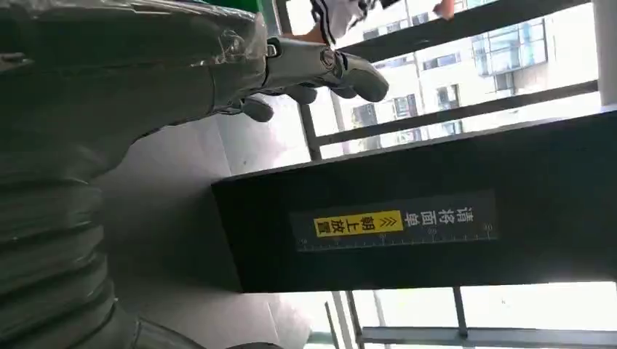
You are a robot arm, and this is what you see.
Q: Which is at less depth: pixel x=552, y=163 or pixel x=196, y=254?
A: Pixel x=552, y=163
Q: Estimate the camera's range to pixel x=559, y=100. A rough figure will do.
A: 186 cm
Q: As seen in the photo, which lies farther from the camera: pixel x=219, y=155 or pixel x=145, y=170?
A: Pixel x=219, y=155
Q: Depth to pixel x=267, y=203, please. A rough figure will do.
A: 36 cm
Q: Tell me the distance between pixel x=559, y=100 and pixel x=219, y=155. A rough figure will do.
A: 220 cm
